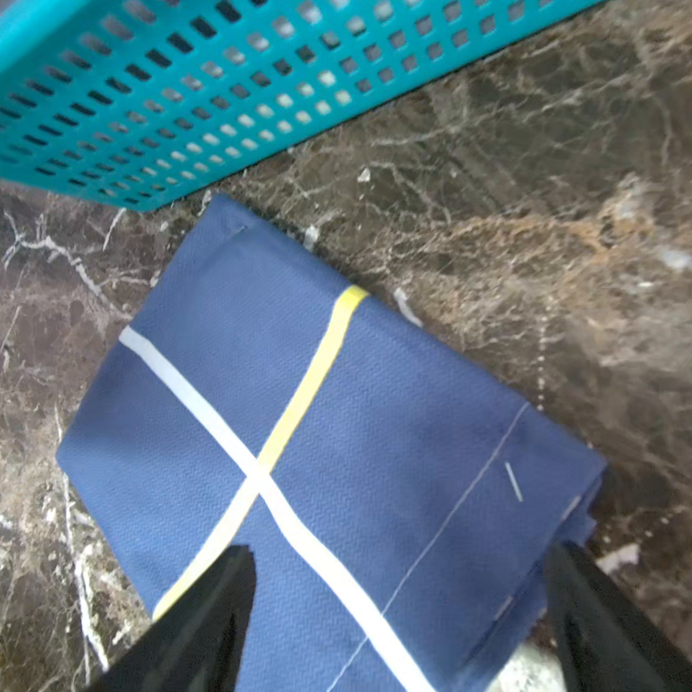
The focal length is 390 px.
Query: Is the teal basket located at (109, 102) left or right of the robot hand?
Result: I'm going with left.
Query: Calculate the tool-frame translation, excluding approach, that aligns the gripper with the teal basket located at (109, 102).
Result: Go 11.3 centimeters left and 10.0 centimeters up.
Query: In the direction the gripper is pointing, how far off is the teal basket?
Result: 11.1 centimeters forward.
